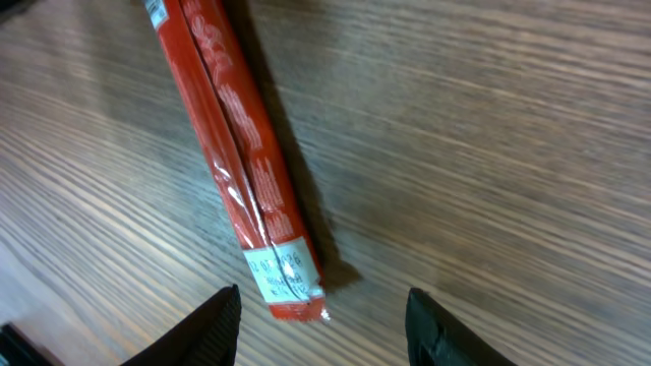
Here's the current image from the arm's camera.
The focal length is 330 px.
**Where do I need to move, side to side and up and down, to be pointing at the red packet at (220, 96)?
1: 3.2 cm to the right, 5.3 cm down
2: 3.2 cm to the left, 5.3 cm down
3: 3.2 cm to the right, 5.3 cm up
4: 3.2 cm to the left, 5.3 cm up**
4

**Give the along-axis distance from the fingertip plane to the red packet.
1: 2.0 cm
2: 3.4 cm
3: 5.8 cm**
2

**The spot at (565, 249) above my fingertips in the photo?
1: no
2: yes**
2

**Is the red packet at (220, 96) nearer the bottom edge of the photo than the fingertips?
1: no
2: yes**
1

